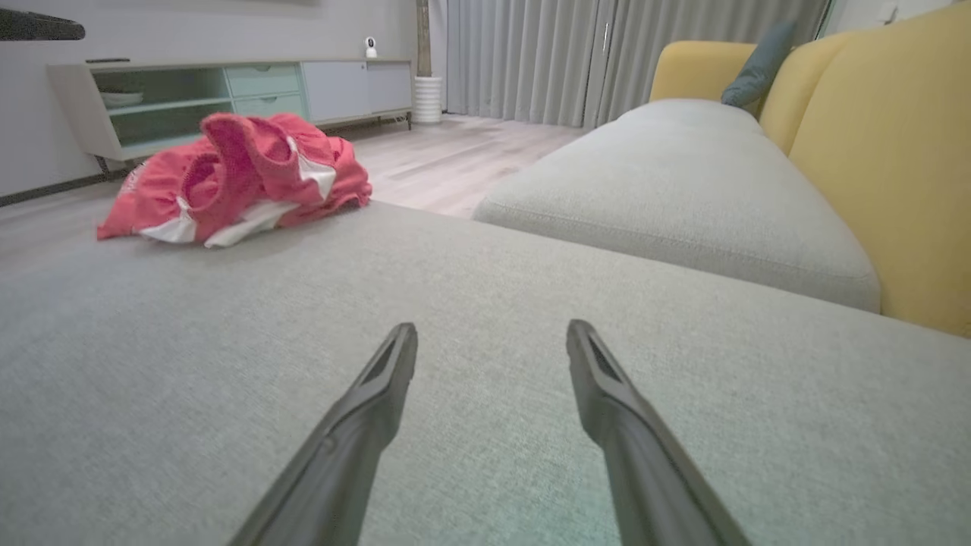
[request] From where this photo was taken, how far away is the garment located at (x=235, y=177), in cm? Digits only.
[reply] 31.1
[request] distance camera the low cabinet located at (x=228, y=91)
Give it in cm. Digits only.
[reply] 181.0
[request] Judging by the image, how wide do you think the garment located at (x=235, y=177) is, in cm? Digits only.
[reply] 9.8
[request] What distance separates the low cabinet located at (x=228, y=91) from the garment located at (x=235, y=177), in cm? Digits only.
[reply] 207.3
